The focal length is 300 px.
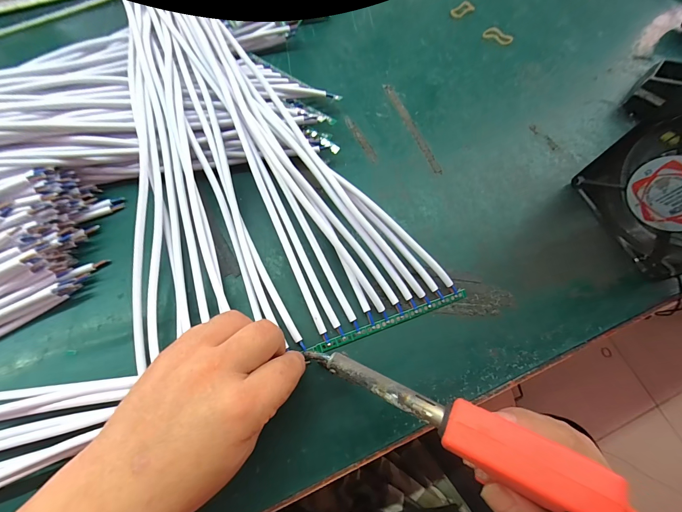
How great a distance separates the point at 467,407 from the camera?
17.3 centimetres

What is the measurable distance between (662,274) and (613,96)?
0.245 meters

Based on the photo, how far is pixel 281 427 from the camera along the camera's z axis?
0.725 ft

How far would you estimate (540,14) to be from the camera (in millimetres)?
436

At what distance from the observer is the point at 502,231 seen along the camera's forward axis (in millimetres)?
294

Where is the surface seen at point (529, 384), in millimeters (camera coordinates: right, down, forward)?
(735, 500, 1186)

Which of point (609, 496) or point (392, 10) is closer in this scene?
point (609, 496)

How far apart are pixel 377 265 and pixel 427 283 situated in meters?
0.047

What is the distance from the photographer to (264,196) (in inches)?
10.40

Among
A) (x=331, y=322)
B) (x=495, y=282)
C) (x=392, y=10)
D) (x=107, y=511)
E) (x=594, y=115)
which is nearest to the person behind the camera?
(x=107, y=511)

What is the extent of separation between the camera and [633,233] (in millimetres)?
288

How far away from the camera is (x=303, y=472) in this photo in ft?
0.694

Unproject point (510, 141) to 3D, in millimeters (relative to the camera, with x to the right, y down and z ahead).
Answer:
(190, -128, 341)

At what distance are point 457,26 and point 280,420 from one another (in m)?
0.521

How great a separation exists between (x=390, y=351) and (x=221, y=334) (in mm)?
131

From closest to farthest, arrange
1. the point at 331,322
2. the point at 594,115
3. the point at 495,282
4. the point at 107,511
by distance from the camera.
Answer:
the point at 107,511, the point at 331,322, the point at 495,282, the point at 594,115

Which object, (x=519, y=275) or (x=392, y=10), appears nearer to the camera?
(x=519, y=275)

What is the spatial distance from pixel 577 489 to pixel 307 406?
0.525ft

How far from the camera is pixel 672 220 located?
0.248 metres

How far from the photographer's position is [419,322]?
255mm

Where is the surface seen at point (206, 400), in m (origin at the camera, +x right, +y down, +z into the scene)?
(-0.068, 0.073, 0.153)

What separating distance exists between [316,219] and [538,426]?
0.693 ft
